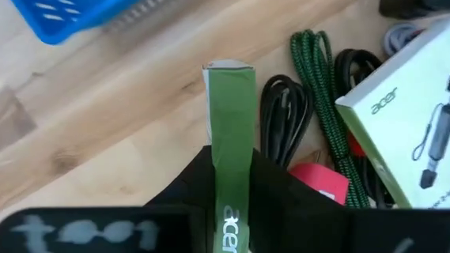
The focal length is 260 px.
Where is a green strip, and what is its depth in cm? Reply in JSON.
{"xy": [232, 84], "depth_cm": 7.8}
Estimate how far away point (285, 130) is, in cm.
18.4
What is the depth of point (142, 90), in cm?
20.1
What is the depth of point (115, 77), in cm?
19.9
